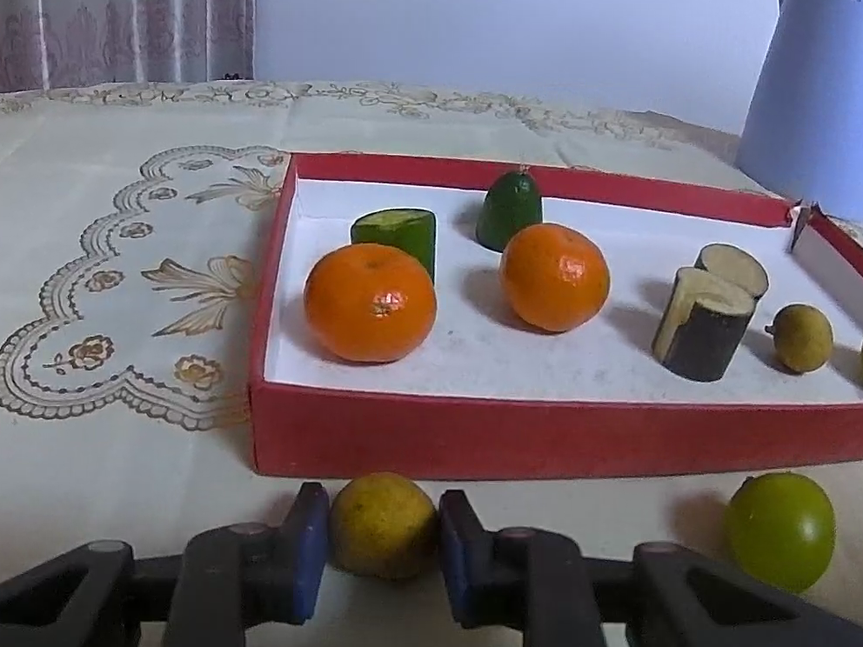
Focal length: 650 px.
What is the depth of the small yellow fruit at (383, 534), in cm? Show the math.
Physical size ~ 2.5 cm
Edges: (383, 473), (383, 579)
Size in pixels = 579 - 473 = 106 px
Depth = focal length * physical size / size in pixels = 650 * 2.5 / 106 = 15.3 cm
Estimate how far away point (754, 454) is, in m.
0.186
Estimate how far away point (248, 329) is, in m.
0.238
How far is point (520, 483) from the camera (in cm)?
18.4
